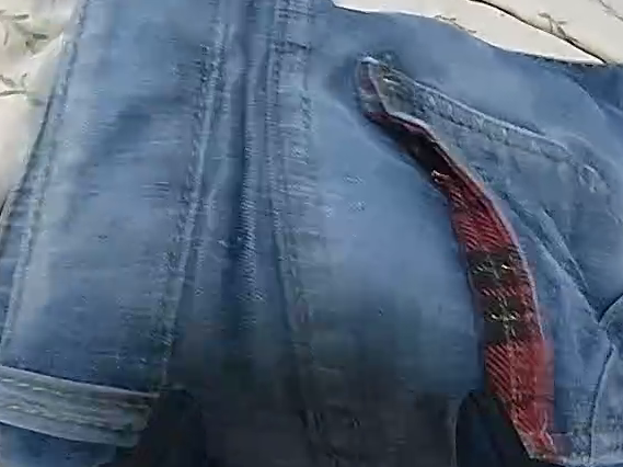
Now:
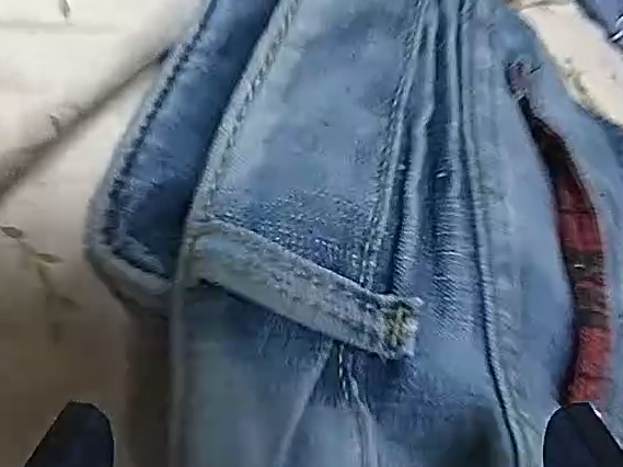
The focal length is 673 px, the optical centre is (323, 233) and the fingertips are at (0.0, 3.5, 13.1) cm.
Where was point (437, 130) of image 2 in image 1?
[236, 194]
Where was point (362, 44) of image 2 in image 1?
[142, 140]
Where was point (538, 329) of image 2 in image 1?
[395, 373]
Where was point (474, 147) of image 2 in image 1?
[280, 195]
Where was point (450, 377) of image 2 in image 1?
[259, 456]
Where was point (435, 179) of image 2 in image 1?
[234, 247]
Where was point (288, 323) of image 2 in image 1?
[58, 443]
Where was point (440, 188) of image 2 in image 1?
[240, 255]
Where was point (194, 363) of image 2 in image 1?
out of view
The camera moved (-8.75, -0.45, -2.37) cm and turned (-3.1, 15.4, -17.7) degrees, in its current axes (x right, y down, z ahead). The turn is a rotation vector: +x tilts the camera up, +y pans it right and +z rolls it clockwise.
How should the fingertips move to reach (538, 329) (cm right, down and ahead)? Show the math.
Match in image 1: (395, 373)
Lens distortion: small
With the camera's turn undone = (395, 373) rotated by (3.1, -15.4, 17.7) degrees = (175, 325)
Shift in x = 175 - 538 = -363 px
Pixels from centre = 175 - 323 = -148 px
Depth = (focal length * move right - pixels from centre * move ahead) / shift = (673 * (-8.75) - (-148) * (-2.37)) / (-363) = (-5888.75 - 350.76) / (-363) = -6239.51 / (-363) = 17.2 cm
Right of the camera ≈ 5.7 cm
Down from the camera ≈ 2.6 cm
From the fingertips = (right, down, depth) - fingertips = (5.7, 2.6, 17.2) - (0.0, 3.5, 13.1) = (5.7, -0.9, 4.1) cm
Between the fingers? no
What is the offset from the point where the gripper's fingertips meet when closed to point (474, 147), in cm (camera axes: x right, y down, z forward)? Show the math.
Match in image 1: (280, 195)
Lens distortion: small
With the camera's turn undone = (280, 195) rotated by (3.1, -15.4, 17.7) degrees = (113, 115)
Shift in x = 113 - 474 = -361 px
Pixels from centre = 113 - 323 = -210 px
Depth = (focal length * move right - pixels from centre * move ahead) / shift = (673 * (-8.75) - (-210) * (-2.37)) / (-361) = (-5888.75 - 497.7) / (-361) = -6386.45 / (-361) = 17.7 cm
Right of the camera = (x - centre x) * depth / focal length = (474 - 323) * 17.7 / 673 = 4.0 cm
Down from the camera = (y - centre y) * depth / focal length = (147 - 233) * 17.7 / 673 = -2.3 cm
From the fingertips = (right, down, depth) - fingertips = (4.0, -2.3, 17.7) - (0.0, 3.5, 13.1) = (4.0, -5.8, 4.6) cm
Between the fingers? no
